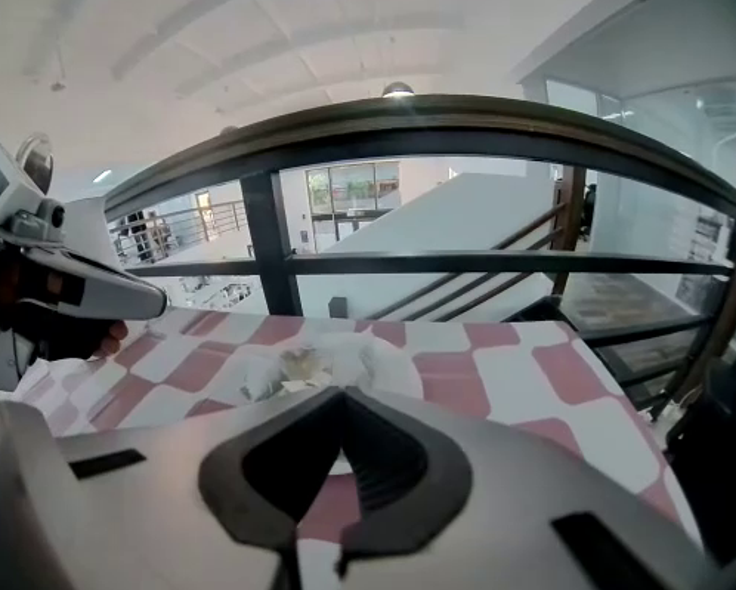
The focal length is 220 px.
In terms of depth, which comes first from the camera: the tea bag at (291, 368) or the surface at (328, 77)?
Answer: The tea bag at (291, 368) is nearer.
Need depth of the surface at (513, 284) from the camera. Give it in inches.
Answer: Roughly 69.6 in.
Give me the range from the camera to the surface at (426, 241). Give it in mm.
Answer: It's roughly 1769 mm from the lens.
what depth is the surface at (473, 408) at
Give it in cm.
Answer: The surface at (473, 408) sits about 17.5 cm away.
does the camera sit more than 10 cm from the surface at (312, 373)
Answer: yep
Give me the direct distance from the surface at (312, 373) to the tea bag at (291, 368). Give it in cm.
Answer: It comes to 2.1 cm.
